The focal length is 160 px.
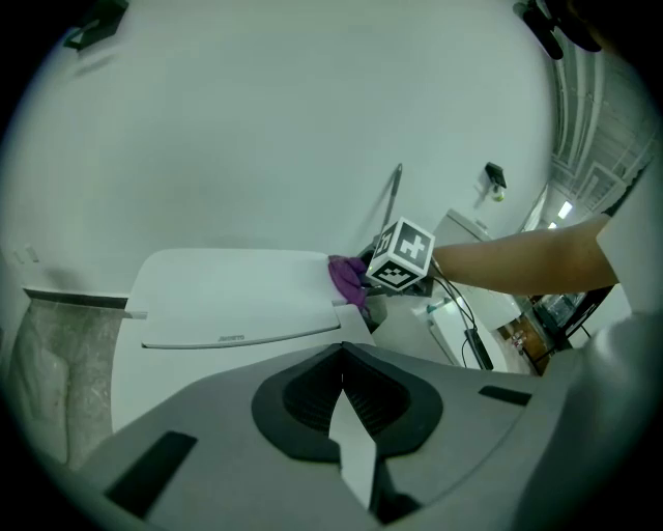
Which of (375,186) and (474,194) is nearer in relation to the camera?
(375,186)

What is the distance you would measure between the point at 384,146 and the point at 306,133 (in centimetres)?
25.3

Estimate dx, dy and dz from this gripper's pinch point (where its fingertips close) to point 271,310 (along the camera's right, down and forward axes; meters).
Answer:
(-0.115, 0.021, 0.128)

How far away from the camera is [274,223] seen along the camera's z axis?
19.00 inches

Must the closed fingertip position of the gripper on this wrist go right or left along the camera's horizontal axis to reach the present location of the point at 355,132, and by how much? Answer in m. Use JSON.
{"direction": "right", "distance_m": 0.042}

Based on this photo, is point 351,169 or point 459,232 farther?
point 351,169

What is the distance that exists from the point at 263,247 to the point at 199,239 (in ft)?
0.722

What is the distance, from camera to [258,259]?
301 mm

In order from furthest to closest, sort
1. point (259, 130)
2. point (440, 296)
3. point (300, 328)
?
point (440, 296), point (259, 130), point (300, 328)

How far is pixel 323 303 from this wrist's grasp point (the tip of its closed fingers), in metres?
0.182

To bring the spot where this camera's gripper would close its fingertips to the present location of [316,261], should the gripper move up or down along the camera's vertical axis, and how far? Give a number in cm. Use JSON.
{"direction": "up", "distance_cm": 6.1}

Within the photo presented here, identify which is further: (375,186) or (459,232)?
(375,186)

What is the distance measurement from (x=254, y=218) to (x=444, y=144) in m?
0.773

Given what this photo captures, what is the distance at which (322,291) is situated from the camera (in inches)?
12.09

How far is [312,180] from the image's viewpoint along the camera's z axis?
434 mm

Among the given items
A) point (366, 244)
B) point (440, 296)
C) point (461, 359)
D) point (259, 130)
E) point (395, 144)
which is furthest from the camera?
point (366, 244)

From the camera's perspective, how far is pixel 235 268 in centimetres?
26.4

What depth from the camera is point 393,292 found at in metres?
0.259

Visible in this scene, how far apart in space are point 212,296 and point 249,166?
337 mm

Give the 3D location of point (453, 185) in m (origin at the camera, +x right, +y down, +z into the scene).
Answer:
(0.579, -0.403, 0.636)

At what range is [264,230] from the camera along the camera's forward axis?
487 millimetres

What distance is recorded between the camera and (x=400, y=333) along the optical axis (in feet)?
1.844

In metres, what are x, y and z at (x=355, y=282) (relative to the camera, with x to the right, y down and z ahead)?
(0.036, 0.036, 0.316)

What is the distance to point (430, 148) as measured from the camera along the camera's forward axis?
467mm

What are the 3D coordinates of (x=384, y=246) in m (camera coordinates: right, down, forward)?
(0.062, -0.025, 0.202)

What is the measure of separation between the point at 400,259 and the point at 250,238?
19.12 inches

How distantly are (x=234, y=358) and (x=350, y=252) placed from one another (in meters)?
0.610
